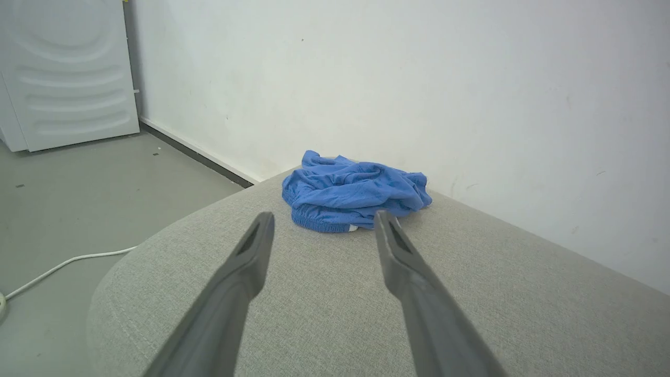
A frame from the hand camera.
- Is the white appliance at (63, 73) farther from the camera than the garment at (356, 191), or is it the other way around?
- The white appliance sits farther back.
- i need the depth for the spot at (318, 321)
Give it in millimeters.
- Close to 234 millimeters.
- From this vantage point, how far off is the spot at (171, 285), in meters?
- I'd say 0.252 meters.
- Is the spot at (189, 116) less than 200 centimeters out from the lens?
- Yes.
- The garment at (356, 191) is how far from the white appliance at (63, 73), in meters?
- Somewhere around 1.409 meters.
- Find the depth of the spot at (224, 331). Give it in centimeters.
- Maybe 6.0 centimeters.
